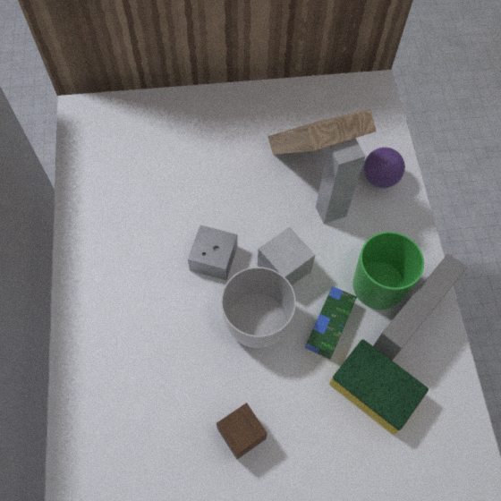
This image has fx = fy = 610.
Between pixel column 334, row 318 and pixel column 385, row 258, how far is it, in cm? 13
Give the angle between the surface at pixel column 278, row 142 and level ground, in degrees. 90
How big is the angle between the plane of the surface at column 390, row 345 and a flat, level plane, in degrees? 89
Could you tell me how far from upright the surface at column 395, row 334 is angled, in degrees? 90
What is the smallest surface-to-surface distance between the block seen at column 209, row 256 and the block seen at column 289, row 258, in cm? 4
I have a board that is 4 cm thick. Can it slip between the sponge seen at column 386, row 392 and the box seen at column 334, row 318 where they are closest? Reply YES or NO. NO
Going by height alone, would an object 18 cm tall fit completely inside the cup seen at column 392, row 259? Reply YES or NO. NO
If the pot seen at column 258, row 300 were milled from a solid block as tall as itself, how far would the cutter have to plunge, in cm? 8
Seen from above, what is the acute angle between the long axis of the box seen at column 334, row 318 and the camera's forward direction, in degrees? 24
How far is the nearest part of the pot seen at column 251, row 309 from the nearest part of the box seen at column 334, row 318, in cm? 3
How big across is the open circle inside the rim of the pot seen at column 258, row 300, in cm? 10
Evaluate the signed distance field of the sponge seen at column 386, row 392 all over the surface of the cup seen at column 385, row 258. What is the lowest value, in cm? 6
